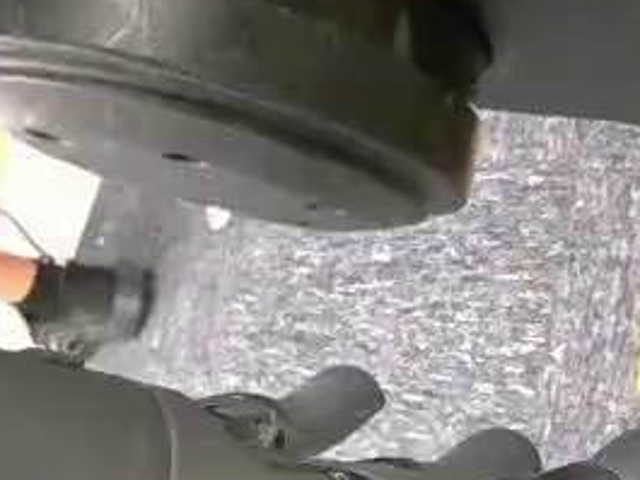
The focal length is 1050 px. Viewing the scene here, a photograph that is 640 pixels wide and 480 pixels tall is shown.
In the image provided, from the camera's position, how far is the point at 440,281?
0.92 metres

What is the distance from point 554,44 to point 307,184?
0.216 ft

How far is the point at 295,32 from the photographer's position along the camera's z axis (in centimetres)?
18.4

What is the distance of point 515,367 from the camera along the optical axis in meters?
0.83

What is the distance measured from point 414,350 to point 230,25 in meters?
0.77

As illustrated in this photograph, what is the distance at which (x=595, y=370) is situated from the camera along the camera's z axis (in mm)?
769

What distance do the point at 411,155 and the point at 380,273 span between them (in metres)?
0.80

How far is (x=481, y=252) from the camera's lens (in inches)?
35.08

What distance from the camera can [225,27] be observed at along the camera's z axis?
18.1cm

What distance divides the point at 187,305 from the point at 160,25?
107.8cm

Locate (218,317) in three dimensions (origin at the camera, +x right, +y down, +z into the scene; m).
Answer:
(-0.106, 0.083, 1.192)

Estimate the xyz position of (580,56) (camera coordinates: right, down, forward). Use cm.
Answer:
(5.9, -4.2, 22.9)

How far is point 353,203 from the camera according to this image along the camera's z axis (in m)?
0.21

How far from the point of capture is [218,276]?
47.76 inches

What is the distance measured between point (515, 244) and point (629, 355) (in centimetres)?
15.5

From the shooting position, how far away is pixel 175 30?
7.14 inches

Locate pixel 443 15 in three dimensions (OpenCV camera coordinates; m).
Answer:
(0.025, -0.045, 0.208)

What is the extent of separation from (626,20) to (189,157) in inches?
3.60
